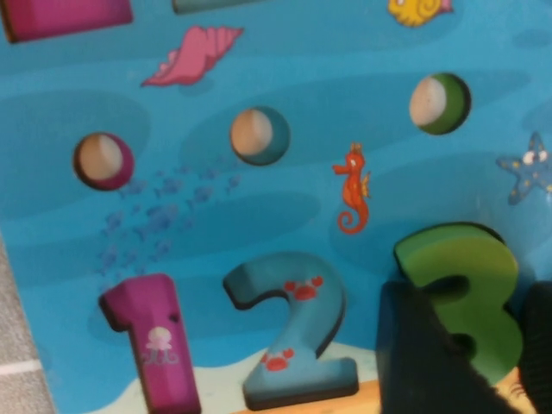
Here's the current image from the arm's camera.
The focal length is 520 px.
the blue board located at (285, 70) depth value:
10.8 centimetres.
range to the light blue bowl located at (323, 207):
No light blue bowl in view.
distance between the point at (172, 274) and the point at (197, 384):
2.8 centimetres.
